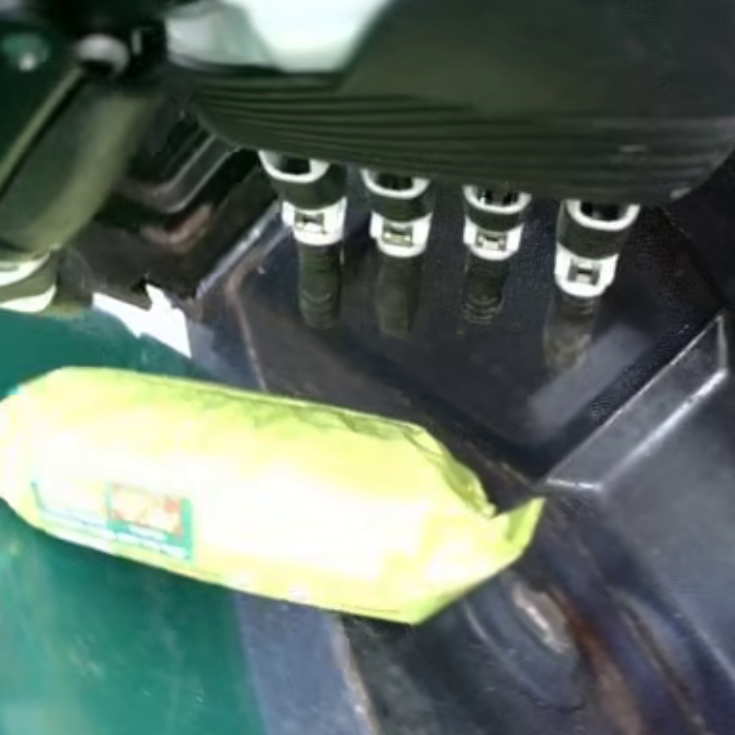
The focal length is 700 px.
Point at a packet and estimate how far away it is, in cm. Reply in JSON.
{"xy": [238, 479], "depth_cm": 16.9}
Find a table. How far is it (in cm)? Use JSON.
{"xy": [14, 688], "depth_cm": 13.5}
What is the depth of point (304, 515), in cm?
16.7
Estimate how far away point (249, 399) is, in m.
0.19
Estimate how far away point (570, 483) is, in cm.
50.2
